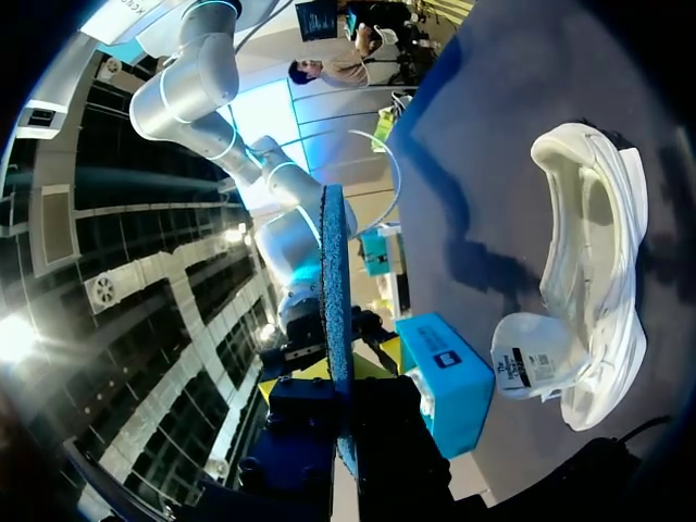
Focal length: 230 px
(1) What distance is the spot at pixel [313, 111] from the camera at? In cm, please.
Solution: About 161.4 cm.
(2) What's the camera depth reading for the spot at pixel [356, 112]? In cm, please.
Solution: About 171.8 cm.
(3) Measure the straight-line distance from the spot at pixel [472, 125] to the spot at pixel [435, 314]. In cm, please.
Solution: About 56.4 cm.
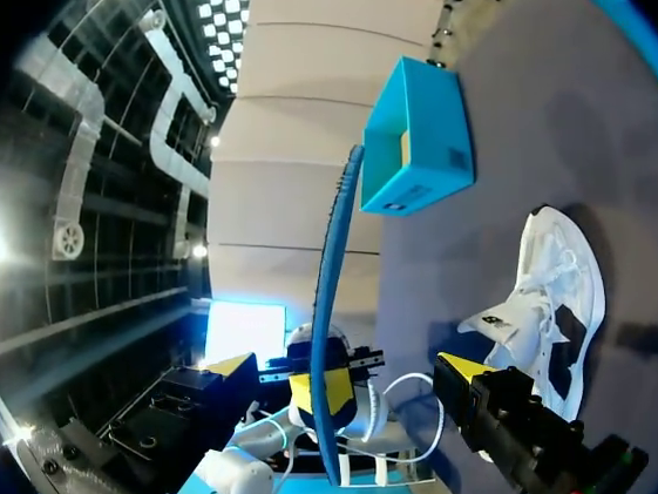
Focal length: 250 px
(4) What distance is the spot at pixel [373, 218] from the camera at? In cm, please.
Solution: About 194.2 cm.
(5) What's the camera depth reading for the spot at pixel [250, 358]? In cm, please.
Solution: About 10.4 cm.
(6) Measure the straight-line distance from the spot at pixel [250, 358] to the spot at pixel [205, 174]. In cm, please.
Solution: About 625.9 cm.
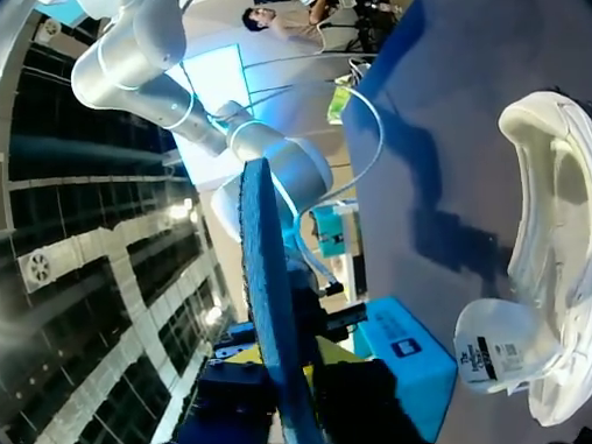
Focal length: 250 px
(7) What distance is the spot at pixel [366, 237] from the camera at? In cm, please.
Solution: About 91.0 cm.
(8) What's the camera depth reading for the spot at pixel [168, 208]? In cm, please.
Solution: About 559.2 cm.
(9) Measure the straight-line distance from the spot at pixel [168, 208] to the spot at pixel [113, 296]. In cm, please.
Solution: About 275.7 cm.
